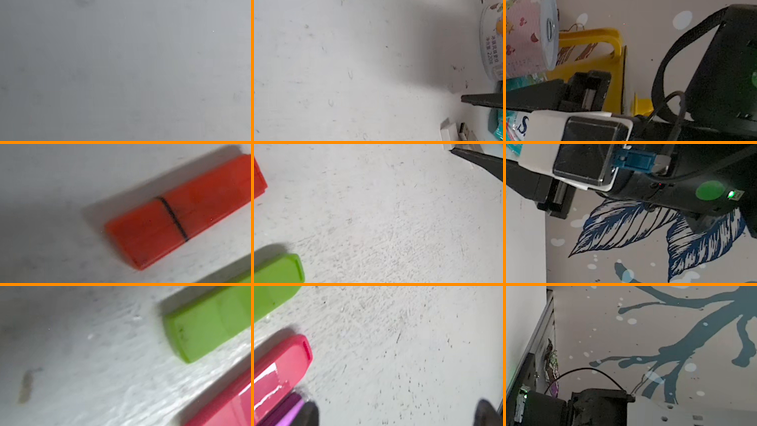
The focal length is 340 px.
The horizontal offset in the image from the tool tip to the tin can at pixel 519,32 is 12.4 centimeters to the right.
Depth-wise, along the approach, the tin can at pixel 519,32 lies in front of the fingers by 31.5 centimeters.
